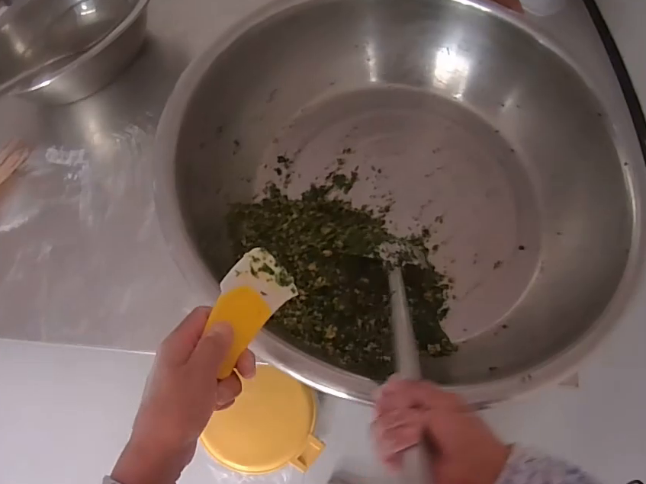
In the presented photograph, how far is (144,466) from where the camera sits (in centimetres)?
25.1

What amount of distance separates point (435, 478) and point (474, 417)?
50mm

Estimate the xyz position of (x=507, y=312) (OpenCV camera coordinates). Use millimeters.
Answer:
(268, 92, 636)

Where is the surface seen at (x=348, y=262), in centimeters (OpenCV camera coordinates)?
(3.6, 2.8, 65.2)

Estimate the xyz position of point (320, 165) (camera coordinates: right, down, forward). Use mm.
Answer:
(-2, -124, 753)

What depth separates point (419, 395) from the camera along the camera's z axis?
32.6cm

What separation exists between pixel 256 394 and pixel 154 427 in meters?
0.647

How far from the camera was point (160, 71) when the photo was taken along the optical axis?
2.985ft

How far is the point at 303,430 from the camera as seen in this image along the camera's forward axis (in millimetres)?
852

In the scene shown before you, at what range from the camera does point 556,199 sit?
646mm

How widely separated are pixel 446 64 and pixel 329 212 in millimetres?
347

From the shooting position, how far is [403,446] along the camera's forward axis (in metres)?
0.295

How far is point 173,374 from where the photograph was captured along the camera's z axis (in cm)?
27.4

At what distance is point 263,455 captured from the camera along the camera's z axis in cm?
84.6

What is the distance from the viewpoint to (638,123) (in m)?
1.303

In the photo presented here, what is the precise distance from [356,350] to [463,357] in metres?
0.160
